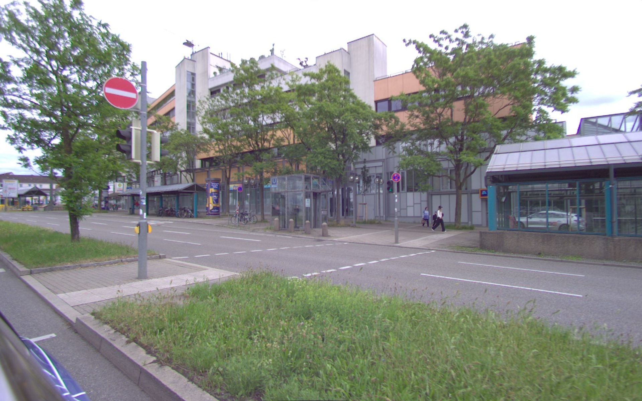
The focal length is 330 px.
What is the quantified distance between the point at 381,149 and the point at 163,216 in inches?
974

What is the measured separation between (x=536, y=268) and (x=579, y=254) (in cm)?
340

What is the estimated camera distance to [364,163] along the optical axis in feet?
112

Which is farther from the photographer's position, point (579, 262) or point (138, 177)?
point (579, 262)

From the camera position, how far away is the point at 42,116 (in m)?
10.8

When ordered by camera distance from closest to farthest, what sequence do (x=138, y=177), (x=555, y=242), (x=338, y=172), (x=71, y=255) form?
(x=138, y=177)
(x=71, y=255)
(x=555, y=242)
(x=338, y=172)

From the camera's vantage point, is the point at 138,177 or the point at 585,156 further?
the point at 585,156

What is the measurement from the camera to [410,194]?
1209 inches

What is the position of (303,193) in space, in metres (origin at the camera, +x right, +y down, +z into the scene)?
(-0.94, -0.41, 24.21)

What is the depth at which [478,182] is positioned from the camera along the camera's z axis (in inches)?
1107

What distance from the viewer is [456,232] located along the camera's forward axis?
2229 cm

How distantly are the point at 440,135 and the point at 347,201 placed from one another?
1358cm

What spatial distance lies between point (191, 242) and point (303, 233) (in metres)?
6.78

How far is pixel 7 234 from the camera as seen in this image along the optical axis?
12.3 m

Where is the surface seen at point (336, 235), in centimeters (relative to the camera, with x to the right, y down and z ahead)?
(114, 199, 1877)

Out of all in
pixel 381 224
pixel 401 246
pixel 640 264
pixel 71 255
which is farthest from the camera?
pixel 381 224

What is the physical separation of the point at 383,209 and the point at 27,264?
28.8 metres

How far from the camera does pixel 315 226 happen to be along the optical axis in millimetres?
22447

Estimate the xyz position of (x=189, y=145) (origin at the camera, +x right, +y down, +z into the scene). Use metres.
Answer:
(-15.77, -6.54, 41.53)

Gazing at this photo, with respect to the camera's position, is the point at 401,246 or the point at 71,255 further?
the point at 401,246

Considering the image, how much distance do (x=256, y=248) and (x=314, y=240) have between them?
5.22 metres

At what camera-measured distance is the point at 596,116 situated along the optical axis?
23.7 metres

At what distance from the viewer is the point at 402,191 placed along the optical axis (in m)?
31.0
